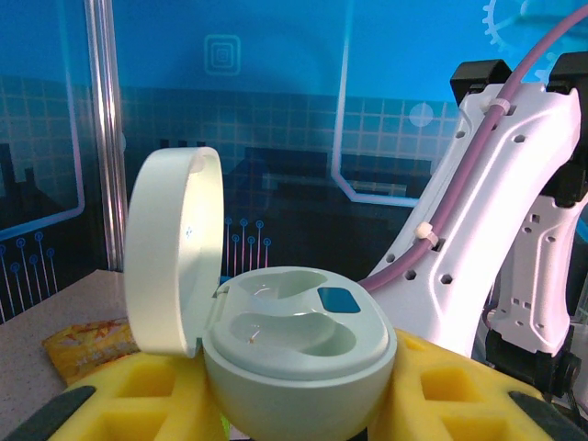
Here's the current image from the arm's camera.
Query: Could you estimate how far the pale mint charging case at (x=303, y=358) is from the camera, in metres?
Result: 0.059 m, roughly.
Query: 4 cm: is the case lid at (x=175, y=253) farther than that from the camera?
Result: yep
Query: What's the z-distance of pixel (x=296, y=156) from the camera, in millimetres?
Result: About 736 mm from the camera.
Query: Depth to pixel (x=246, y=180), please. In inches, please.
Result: About 30.3 in.
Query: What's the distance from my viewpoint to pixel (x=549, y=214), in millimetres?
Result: That's 288 mm.
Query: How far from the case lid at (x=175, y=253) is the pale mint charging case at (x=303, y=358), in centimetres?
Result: It comes to 2.7 cm.
